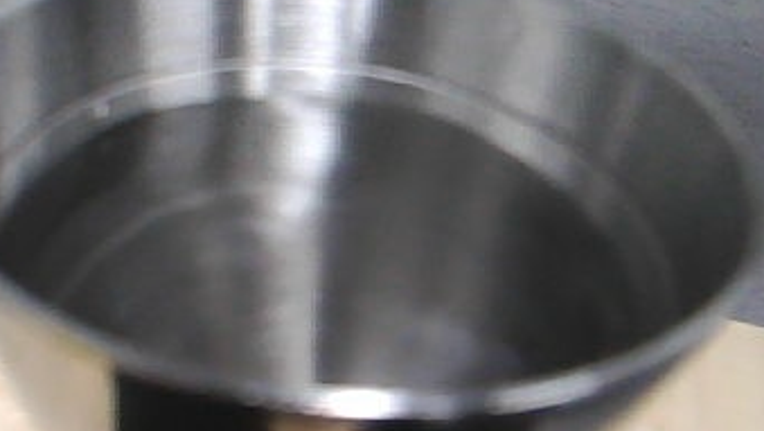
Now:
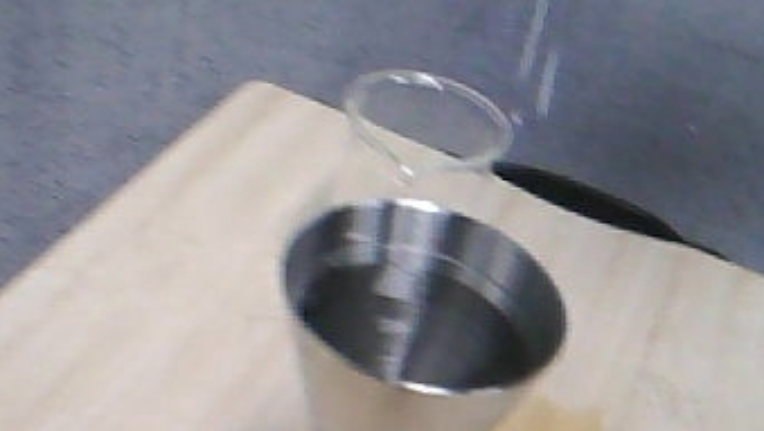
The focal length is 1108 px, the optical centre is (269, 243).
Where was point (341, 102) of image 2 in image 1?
hidden
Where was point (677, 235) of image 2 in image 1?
hidden
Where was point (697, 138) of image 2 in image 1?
hidden
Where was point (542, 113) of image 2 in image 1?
hidden
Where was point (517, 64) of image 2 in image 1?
hidden
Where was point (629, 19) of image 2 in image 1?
out of view
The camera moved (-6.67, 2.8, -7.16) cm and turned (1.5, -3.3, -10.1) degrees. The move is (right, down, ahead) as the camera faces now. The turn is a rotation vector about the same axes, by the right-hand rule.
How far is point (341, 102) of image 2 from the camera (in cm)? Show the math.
Match in image 1: hidden, so can't triangulate
Depth by eye ≈ 49.4 cm
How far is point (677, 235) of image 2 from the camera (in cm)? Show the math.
Match in image 1: hidden, so can't triangulate
Depth by eye ≈ 44.5 cm
